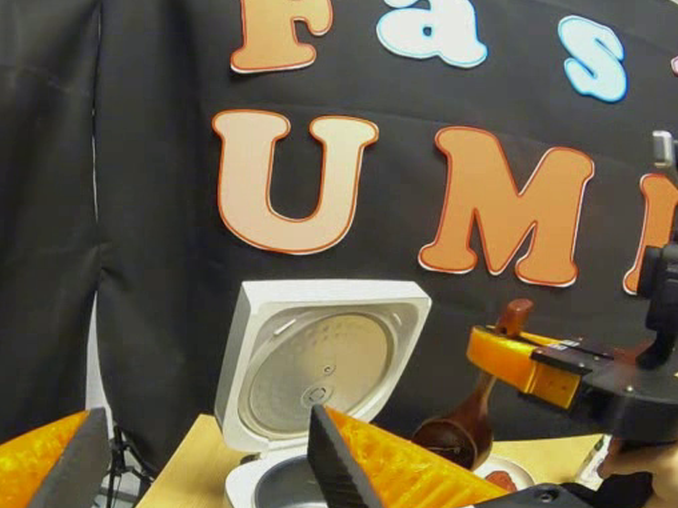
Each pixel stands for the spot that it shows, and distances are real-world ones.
how far away is pixel x=349, y=455 from pixel x=449, y=126
Tell me briefly. -> Straight line: 81 cm.
how about pixel x=80, y=88, is it farther than 200 cm from the camera
True or false? -> False.
Pixel x=493, y=115 and pixel x=207, y=338: distance? Tell me briefly. -> About 83 cm apart.
Which has the lower depth value, pixel x=449, y=126 or pixel x=316, y=340? Tell me briefly. -> Pixel x=316, y=340, it seems.
Find the depth of pixel x=493, y=115. Answer in a sentence. -> The depth is 81 cm.
